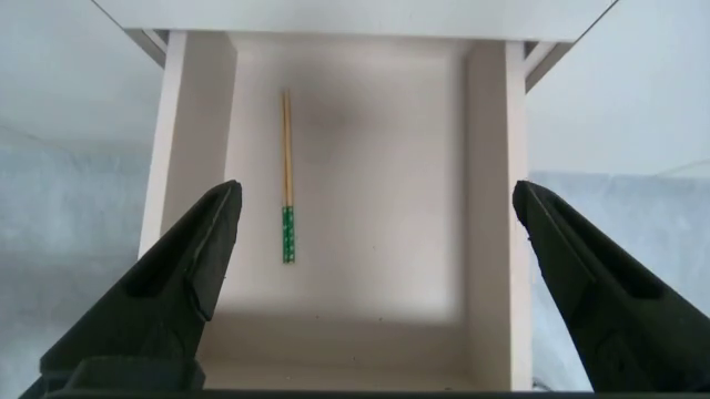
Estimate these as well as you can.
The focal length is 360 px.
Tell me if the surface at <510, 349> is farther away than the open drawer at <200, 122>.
Nope
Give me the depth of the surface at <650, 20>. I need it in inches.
10.1 in
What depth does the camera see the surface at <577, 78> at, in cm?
34.2 cm
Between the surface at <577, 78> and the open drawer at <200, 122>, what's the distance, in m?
0.405 m
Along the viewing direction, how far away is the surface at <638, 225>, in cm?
79.1 cm
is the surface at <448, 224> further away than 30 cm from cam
Yep
